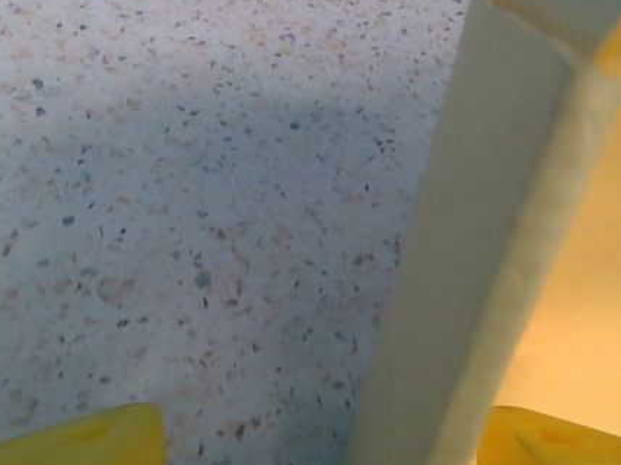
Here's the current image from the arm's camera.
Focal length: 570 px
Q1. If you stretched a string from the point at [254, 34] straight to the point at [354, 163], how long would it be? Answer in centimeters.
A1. ~6.6 centimeters

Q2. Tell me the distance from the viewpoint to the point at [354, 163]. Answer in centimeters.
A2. ~17.8 centimeters

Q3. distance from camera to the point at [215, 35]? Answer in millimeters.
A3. ~200 millimeters

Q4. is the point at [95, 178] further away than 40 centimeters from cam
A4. No

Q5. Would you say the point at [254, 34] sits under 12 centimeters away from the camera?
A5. No

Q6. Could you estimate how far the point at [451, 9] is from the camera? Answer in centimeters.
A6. ~23.6 centimeters

